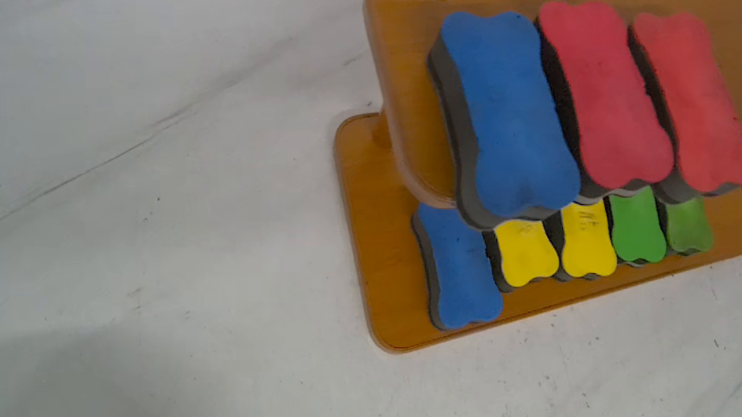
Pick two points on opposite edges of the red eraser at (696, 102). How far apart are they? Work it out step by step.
True span: about 6.9 cm
Edges: (679, 13), (714, 193)
Apparent span = sqrt((714 - 679)^2 + (193 - 13)^2) = 183 px
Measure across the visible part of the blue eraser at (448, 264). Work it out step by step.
True span: about 3.6 cm
Edges: (425, 269), (488, 257)
Apparent span = sqrt((488 - 425)^2 + (269 - 257)^2) = 64 px
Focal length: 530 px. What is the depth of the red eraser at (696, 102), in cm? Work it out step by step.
Depth = focal length * true span / apparent span = 530 * 6.9 / 183 = 20.0 cm
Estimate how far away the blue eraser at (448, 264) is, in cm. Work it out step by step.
Depth = focal length * true span / apparent span = 530 * 3.6 / 64 = 29.8 cm
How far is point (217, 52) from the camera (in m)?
0.325
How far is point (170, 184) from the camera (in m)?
0.292
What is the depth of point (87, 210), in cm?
27.6
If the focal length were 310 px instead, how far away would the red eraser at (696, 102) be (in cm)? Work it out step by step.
Depth = focal length * true span / apparent span = 310 * 6.9 / 183 = 11.7 cm
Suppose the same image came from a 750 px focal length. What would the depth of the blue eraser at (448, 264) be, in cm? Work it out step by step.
Depth = focal length * true span / apparent span = 750 * 3.6 / 64 = 42.2 cm
